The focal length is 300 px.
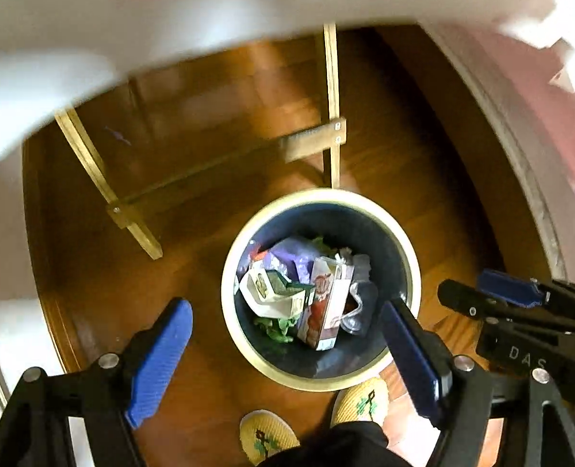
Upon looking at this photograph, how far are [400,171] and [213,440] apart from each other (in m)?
0.72

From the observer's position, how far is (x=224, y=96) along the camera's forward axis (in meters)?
0.64

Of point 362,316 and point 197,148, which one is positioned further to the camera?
point 197,148

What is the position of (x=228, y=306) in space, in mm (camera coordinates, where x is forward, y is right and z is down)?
(314, -65, 81)

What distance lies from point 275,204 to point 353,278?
18.4cm

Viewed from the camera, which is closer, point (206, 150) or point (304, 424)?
point (304, 424)

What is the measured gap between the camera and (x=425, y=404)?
0.07 meters

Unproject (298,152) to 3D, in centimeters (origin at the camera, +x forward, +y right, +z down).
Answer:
(47.3, 1.8, -13.3)

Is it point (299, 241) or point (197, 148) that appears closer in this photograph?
point (299, 241)

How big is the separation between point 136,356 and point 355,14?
130mm

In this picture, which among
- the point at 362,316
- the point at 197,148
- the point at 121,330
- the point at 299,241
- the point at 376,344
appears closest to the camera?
the point at 376,344

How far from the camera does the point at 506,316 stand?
0.380ft

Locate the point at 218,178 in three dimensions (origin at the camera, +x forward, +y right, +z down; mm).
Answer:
(449, -108, -85)

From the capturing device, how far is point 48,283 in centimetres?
47.7

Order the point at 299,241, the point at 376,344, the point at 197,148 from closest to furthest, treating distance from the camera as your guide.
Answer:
the point at 376,344 → the point at 299,241 → the point at 197,148

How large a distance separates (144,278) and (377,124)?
62.1 cm

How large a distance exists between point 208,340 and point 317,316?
9.43 inches

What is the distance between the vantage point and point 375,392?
1.650 feet

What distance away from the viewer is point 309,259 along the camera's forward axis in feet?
1.50

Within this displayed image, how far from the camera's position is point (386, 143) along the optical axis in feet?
2.11

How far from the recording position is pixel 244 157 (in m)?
0.44

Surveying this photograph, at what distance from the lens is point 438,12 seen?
8.0cm
